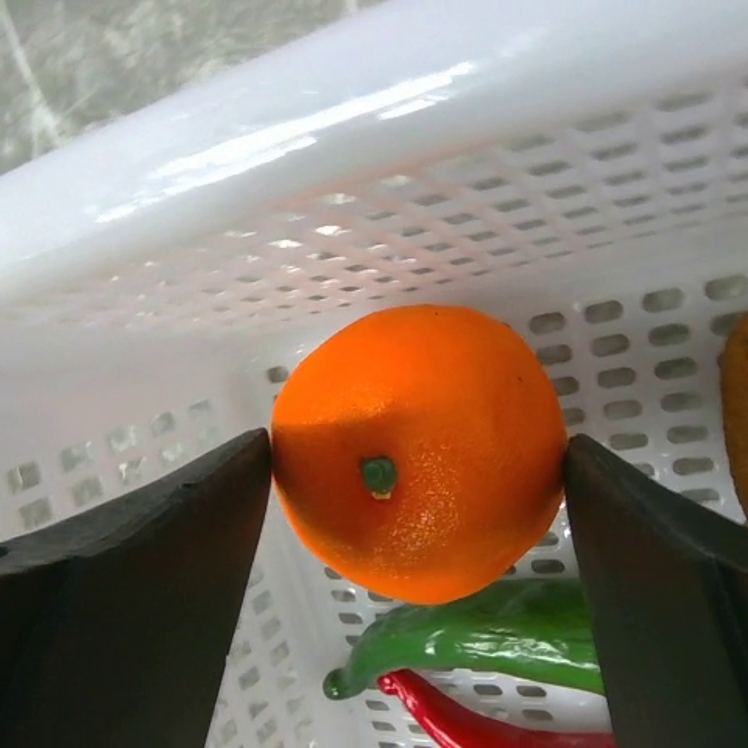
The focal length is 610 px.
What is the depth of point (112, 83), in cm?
21.2
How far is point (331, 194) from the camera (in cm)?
9.5
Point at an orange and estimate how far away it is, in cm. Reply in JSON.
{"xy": [418, 432], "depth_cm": 12.1}
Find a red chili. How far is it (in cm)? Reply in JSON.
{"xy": [449, 723], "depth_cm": 21.1}
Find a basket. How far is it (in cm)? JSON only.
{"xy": [605, 175], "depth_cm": 10.3}
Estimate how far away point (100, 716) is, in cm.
7.7
